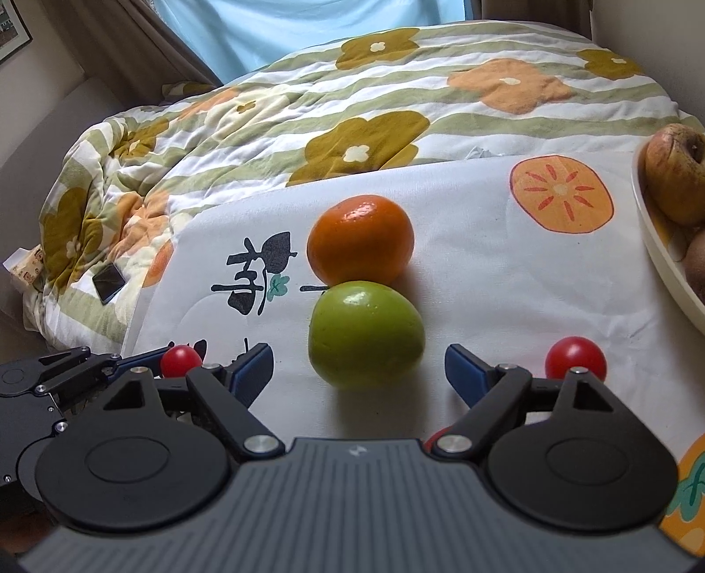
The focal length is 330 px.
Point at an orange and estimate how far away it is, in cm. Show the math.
Position in the image: (363, 237)
Edges: (308, 241), (413, 239)
Size in the image = sqrt((413 - 308)**2 + (241 - 239)**2) = 105 px
Physical size ~ 6.0 cm
Depth = focal length * physical size / size in the image = 330 * 6.0 / 105 = 18.9 cm
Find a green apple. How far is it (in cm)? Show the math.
Position in the image: (365, 333)
Edges: (309, 334), (424, 334)
Size in the image = 424 - 309 = 115 px
Physical size ~ 5.4 cm
Depth = focal length * physical size / size in the image = 330 * 5.4 / 115 = 15.5 cm
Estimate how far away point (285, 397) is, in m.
0.181
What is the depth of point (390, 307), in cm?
14.6
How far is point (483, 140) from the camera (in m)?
0.516
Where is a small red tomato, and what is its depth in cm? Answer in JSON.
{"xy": [573, 351], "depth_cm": 12.8}
